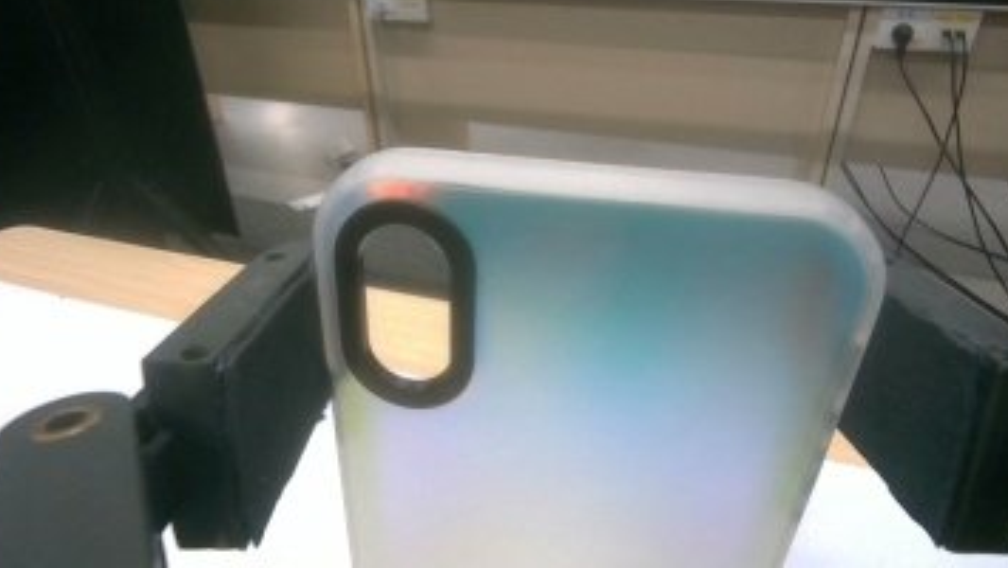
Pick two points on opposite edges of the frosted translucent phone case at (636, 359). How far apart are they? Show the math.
True span ≈ 6.9 cm
Edges: (327, 359), (858, 359)
Span in the image = 858 − 327 = 531 px
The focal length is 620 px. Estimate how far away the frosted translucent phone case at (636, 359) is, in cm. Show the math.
Depth = focal length × true span ÷ span in the image = 620 × 6.9 ÷ 531 = 8.1 cm
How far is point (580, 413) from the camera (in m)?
0.084
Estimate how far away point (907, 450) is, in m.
0.082
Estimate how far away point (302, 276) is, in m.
0.086
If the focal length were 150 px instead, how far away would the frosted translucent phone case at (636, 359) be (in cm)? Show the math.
Depth = focal length × true span ÷ span in the image = 150 × 6.9 ÷ 531 = 1.9 cm
